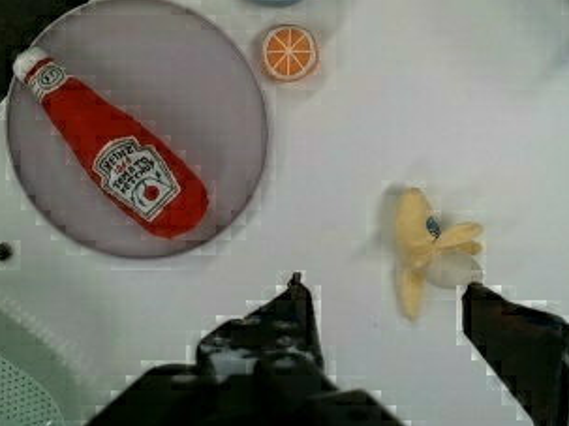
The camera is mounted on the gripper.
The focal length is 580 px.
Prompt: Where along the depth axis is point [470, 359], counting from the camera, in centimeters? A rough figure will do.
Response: About 57 centimeters

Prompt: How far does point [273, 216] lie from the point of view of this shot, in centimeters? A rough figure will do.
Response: About 57 centimeters

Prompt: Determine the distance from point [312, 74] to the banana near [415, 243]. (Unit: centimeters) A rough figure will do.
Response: About 20 centimeters

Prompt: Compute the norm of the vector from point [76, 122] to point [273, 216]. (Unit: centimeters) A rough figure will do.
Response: About 20 centimeters

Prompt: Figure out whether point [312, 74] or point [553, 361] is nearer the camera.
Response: Point [553, 361]

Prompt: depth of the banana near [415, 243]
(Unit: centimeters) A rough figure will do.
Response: About 57 centimeters

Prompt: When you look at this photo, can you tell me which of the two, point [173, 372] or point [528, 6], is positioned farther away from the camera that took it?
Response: Point [528, 6]

